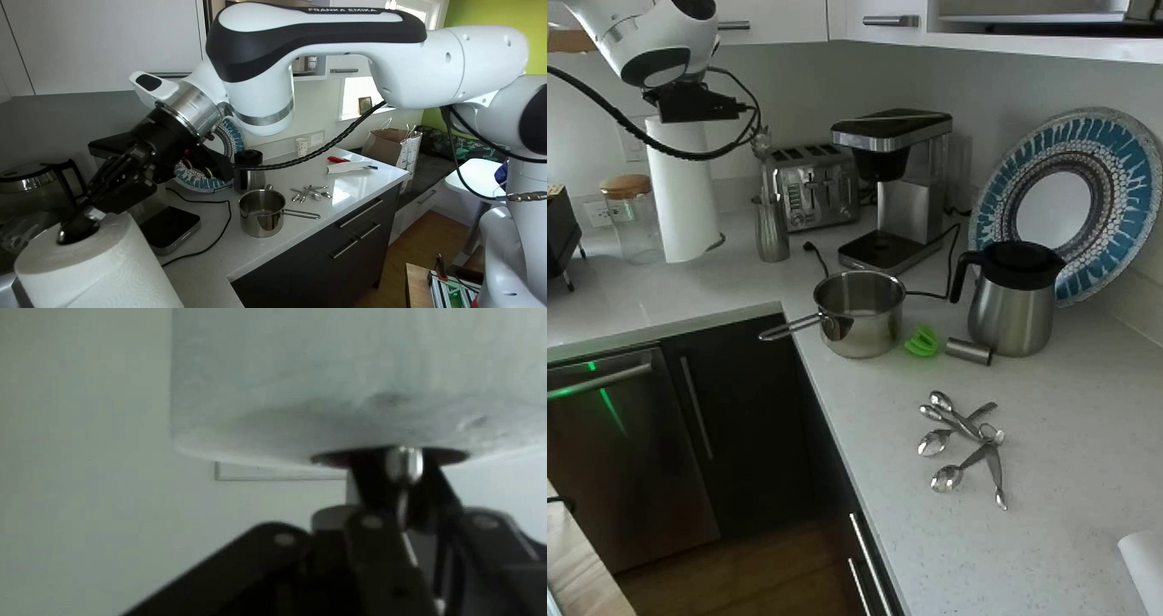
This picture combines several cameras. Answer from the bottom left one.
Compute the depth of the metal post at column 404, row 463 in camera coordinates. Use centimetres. Around 14.7 cm
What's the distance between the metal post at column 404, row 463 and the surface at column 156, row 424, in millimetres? Around 453 mm
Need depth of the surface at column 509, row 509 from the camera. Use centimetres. Around 63.6 cm
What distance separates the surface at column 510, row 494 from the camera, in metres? Around 0.640 m
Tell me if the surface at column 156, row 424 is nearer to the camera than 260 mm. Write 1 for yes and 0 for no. 0
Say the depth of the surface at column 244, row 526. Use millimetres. Around 576 mm
